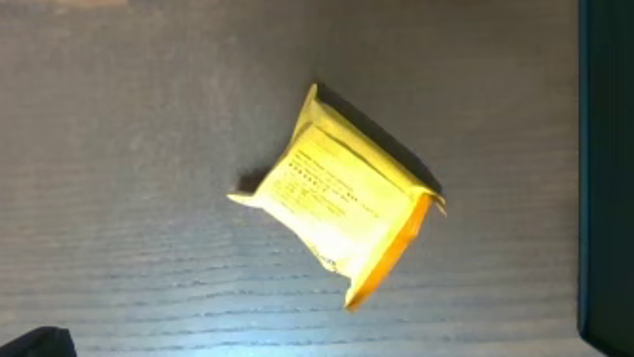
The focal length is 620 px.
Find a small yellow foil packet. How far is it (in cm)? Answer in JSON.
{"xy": [340, 191], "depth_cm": 24.6}
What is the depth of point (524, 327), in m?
0.270
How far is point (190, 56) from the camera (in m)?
0.276
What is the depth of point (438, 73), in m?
0.277
